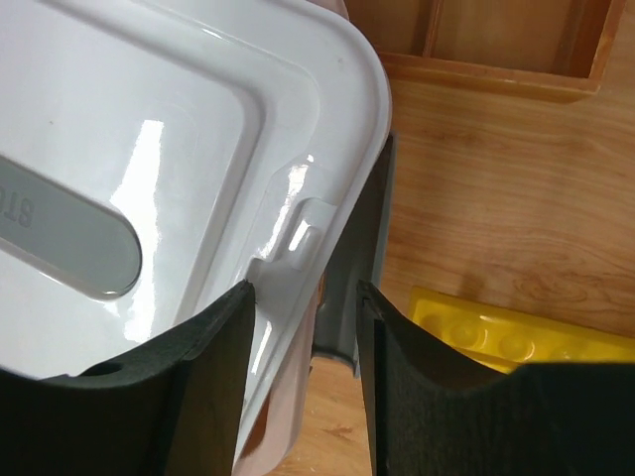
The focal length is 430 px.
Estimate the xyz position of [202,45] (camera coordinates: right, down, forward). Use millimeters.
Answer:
(-37, -62, 137)

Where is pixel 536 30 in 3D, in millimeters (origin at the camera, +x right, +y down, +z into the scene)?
(131, -124, 251)

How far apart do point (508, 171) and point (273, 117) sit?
0.630 feet

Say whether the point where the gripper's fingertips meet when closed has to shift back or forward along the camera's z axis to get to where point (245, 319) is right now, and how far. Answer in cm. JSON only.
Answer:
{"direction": "back", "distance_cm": 2.2}

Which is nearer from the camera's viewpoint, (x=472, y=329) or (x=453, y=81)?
(x=453, y=81)

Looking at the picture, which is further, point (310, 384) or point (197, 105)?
point (310, 384)

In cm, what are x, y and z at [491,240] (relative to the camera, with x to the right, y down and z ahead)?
(11.6, 0.2, 28.3)

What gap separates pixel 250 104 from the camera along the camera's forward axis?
5.45 inches

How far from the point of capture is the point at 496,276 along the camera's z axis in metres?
0.29

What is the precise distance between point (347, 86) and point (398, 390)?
0.10m

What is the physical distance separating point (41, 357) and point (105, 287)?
4.9cm

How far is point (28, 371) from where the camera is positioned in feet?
0.59

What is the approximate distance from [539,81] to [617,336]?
175mm

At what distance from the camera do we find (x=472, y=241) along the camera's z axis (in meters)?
0.28

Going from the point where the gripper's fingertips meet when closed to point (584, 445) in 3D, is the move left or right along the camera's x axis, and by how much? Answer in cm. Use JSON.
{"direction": "right", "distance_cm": 2.4}

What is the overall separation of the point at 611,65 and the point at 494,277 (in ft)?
0.47

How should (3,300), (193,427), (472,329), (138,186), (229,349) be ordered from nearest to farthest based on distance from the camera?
(193,427)
(229,349)
(138,186)
(3,300)
(472,329)

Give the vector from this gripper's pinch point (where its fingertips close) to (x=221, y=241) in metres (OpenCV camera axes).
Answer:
(-0.029, -0.017, 0.001)

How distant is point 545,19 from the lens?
0.25 m

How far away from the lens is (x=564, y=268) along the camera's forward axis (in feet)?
0.90

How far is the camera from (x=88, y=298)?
0.17 meters

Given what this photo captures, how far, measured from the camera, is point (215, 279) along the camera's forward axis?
153mm

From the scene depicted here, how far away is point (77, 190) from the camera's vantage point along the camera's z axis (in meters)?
0.16

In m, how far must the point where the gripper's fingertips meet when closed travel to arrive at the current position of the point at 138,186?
0.07

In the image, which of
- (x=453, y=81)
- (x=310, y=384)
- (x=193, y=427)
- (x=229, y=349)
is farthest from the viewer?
(x=310, y=384)

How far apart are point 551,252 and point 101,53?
0.27 m

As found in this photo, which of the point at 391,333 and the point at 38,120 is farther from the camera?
the point at 38,120
